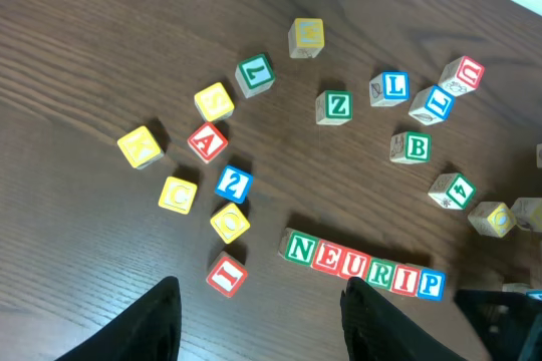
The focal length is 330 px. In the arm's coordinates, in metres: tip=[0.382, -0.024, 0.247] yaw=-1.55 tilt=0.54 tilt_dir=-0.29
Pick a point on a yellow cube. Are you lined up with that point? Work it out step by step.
Yellow cube: at (229, 222)
Spot straight below the gripper: (215, 228)
Offset right in the picture ≈ 0.014 m
Offset up in the picture ≈ 0.007 m
Picture right, in the arm's axes = (cos(yaw), sin(yaw)) = (cos(-1.55), sin(-1.55)) = (0.021, -1.000)
Picture up, in the arm's axes = (-sin(yaw), cos(yaw)) = (1.000, 0.021)
Move = offset right × picture right + offset up × picture up = 0.014 × (0.021, -1.000) + 0.007 × (1.000, 0.021) = (0.007, -0.014) m
Target = tip + move = (0.382, -0.024) + (0.007, -0.014) = (0.389, -0.038) m
Length of the move = √(0.007² + (-0.014)²) = 0.016 m
Lined up (within 0.02 m)? 0.016 < 0.02, so yes
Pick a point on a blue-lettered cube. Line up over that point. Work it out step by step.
Blue-lettered cube: at (432, 105)
Spot straight below the gripper: (215, 228)
Offset right in the picture ≈ 0.235 m
Offset up in the picture ≈ 0.134 m
Picture right, in the arm's axes = (cos(yaw), sin(yaw)) = (cos(-1.55), sin(-1.55)) = (0.021, -1.000)
Picture up, in the arm's axes = (-sin(yaw), cos(yaw)) = (1.000, 0.021)
Move = offset right × picture right + offset up × picture up = 0.235 × (0.021, -1.000) + 0.134 × (1.000, 0.021) = (0.139, -0.232) m
Target = tip + move = (0.382, -0.024) + (0.139, -0.232) = (0.521, -0.256) m
Length of the move = √(0.139² + (-0.232)²) = 0.270 m
Already lined up (within 0.02 m)? 0.270 ≥ 0.02, so no
